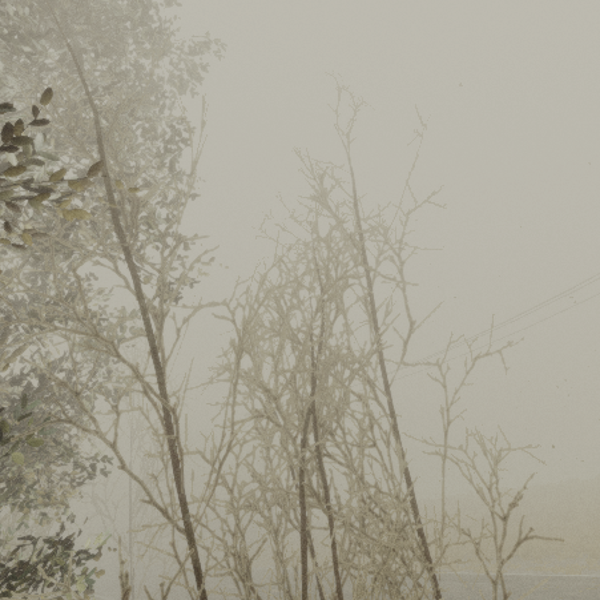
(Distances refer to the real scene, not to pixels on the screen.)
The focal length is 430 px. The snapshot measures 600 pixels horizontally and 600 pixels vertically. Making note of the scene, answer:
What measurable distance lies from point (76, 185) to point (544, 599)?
17.1 m

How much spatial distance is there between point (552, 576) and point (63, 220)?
1896 centimetres

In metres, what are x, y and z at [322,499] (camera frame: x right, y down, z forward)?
(0.36, 2.81, 6.21)

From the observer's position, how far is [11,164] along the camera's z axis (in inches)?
169

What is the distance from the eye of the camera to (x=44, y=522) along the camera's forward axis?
9.27 m

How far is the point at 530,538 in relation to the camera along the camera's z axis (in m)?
5.59

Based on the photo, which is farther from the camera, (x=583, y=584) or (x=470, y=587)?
(x=470, y=587)

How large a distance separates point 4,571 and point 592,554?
63.7ft

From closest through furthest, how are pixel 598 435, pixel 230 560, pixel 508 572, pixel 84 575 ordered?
pixel 84 575 < pixel 508 572 < pixel 230 560 < pixel 598 435

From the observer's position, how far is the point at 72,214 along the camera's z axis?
329cm

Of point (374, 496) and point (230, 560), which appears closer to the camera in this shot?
point (374, 496)

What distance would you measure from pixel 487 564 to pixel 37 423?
1945 centimetres

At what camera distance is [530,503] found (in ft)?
88.2

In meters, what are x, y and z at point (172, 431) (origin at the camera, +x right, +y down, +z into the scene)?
(-1.44, 1.49, 5.14)

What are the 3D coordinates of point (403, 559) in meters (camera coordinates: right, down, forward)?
(1.47, 3.56, 5.99)

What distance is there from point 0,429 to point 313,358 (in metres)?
3.91

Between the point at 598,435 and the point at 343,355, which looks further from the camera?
the point at 598,435

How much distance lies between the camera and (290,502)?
6553mm

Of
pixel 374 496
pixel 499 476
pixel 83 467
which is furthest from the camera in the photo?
pixel 499 476

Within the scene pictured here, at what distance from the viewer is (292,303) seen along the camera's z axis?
7767 mm

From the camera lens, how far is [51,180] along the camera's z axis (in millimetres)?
3200
